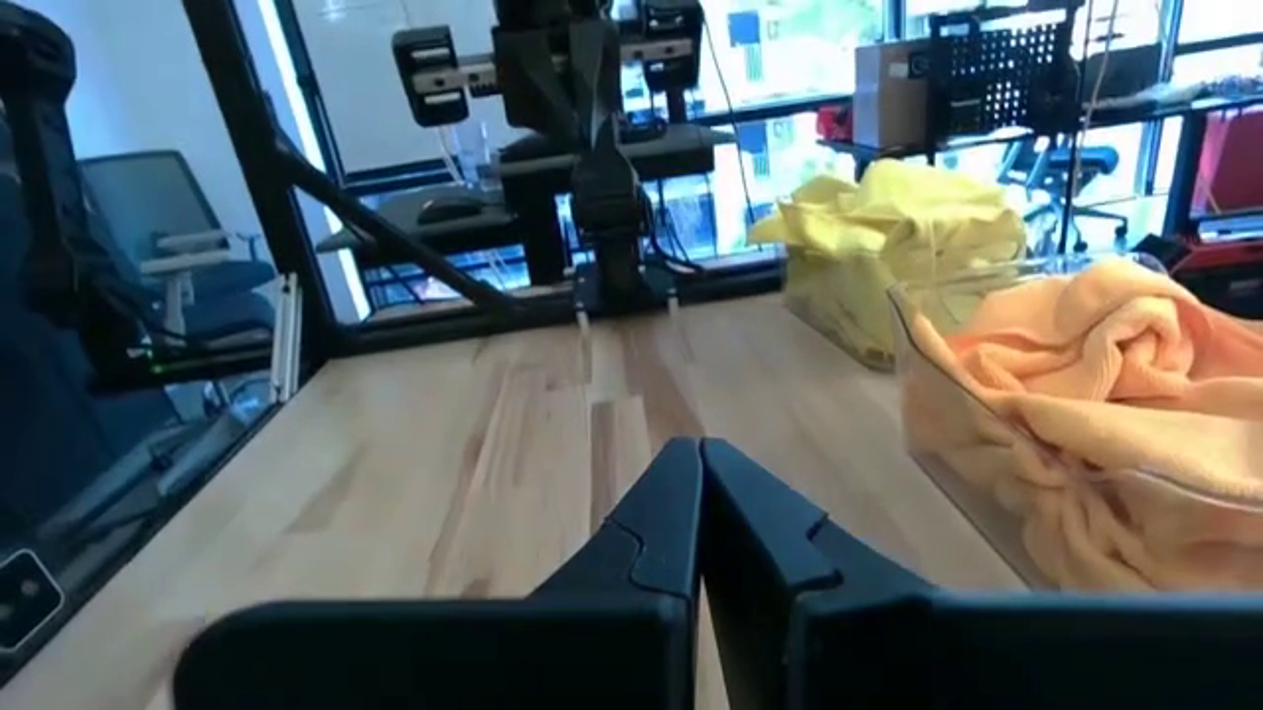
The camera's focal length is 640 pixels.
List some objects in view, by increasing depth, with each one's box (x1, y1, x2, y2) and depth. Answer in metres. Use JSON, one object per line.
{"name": "orange towel", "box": [904, 260, 1263, 590], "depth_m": 0.275}
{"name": "clear plastic bin", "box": [888, 256, 1263, 592], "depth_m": 0.282}
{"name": "yellow cloth", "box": [748, 160, 1026, 357], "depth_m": 0.541}
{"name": "black computer mouse", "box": [416, 185, 487, 225], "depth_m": 1.272}
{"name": "cardboard box", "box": [853, 39, 929, 148], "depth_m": 2.427}

